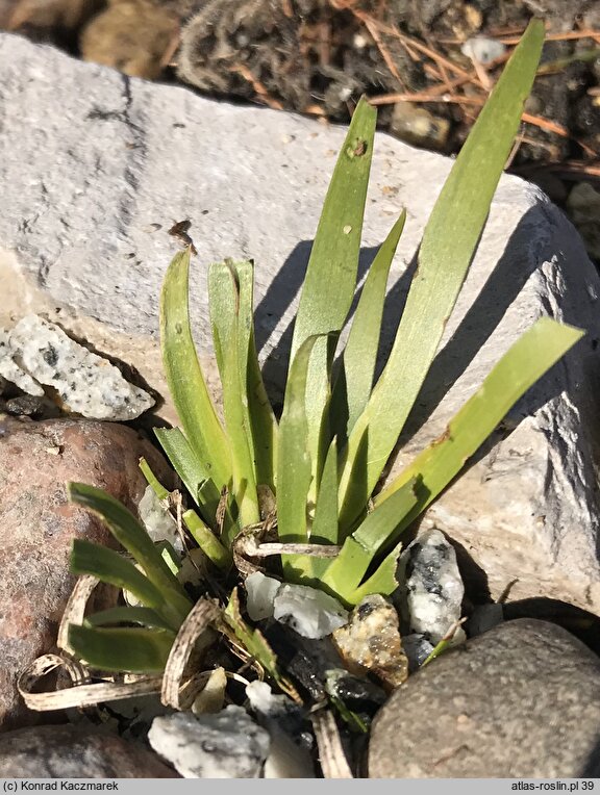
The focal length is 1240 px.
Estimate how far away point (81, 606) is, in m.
0.24
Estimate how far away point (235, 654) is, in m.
0.24
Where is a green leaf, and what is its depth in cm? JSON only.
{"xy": [440, 270], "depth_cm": 23.5}
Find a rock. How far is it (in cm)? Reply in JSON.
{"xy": [211, 744], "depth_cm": 22.4}
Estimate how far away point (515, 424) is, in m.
0.25
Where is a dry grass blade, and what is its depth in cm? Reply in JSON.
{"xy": [78, 688], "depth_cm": 23.1}
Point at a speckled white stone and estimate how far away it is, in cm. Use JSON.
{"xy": [72, 373], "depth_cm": 27.9}
